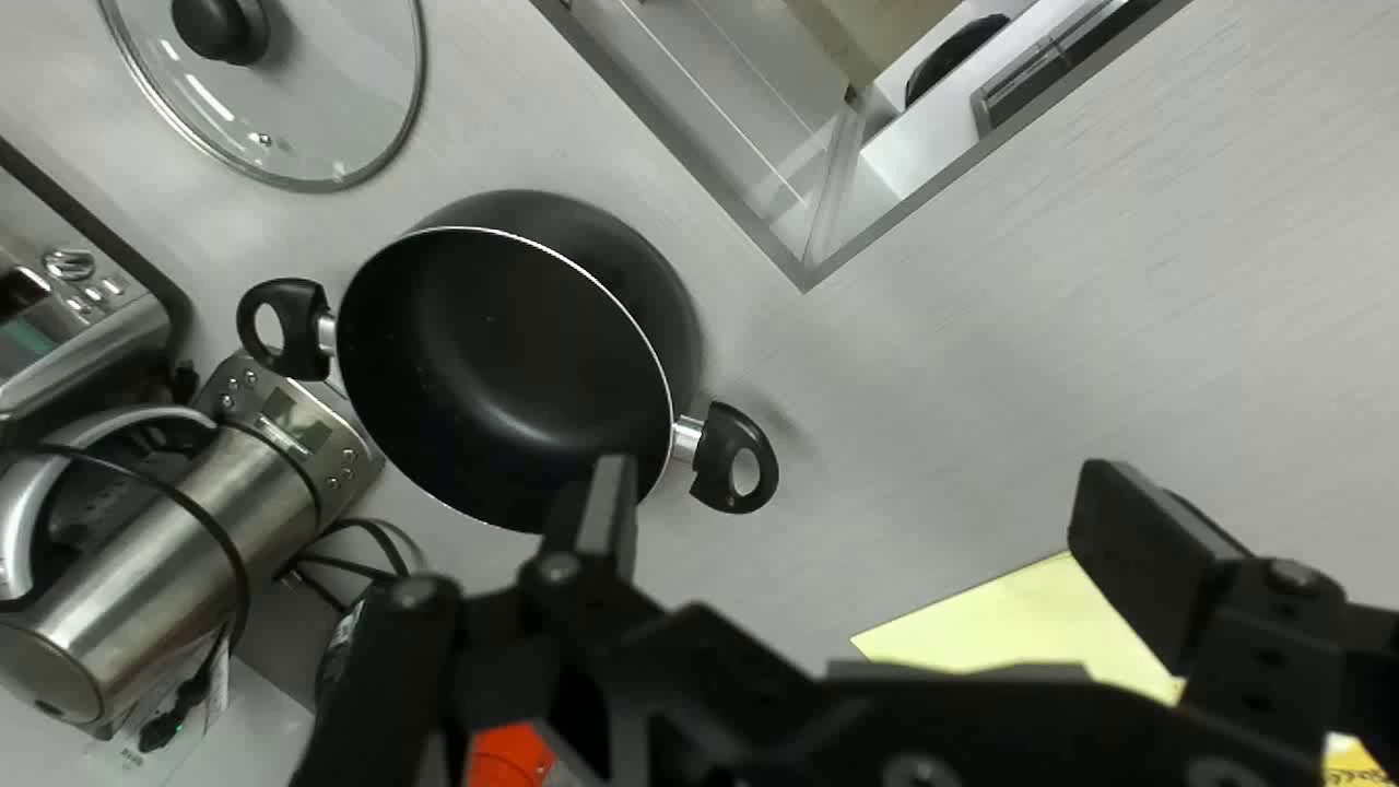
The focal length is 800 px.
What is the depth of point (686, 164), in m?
0.528
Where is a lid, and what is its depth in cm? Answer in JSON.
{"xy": [279, 78], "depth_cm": 56.5}
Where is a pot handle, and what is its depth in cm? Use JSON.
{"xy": [293, 296], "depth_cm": 53.5}
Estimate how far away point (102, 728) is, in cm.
64.6
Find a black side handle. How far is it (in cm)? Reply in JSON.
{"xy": [730, 433], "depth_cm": 50.1}
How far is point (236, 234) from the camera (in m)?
0.651
